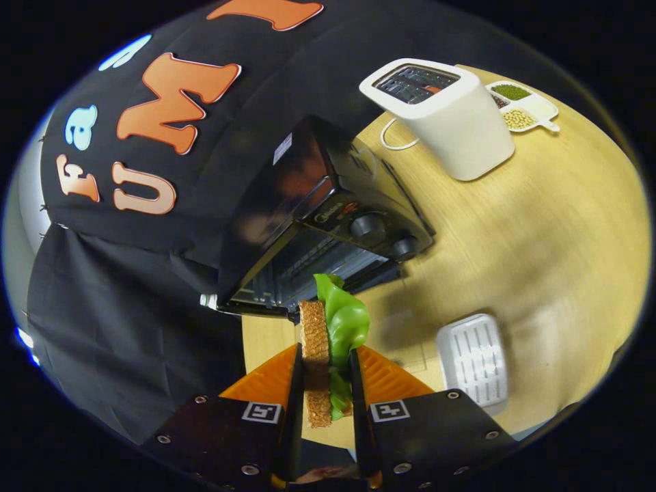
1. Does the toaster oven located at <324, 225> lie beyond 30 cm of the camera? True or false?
false
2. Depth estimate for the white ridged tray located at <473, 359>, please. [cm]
The range from the camera to the white ridged tray located at <473, 359> is 19.0 cm.
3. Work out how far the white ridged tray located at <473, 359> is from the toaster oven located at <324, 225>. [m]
distance from the white ridged tray located at <473, 359> to the toaster oven located at <324, 225> is roughly 0.246 m
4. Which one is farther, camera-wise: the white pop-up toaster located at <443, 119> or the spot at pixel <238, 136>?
Of the white pop-up toaster located at <443, 119> and the spot at pixel <238, 136>, the more remote from the camera is the spot at pixel <238, 136>.
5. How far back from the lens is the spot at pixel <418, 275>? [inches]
Relative to the camera, the spot at pixel <418, 275> sits at a depth of 11.4 in.
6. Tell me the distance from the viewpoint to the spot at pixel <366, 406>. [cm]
Measured from the camera, the spot at pixel <366, 406> is 6.8 cm away.
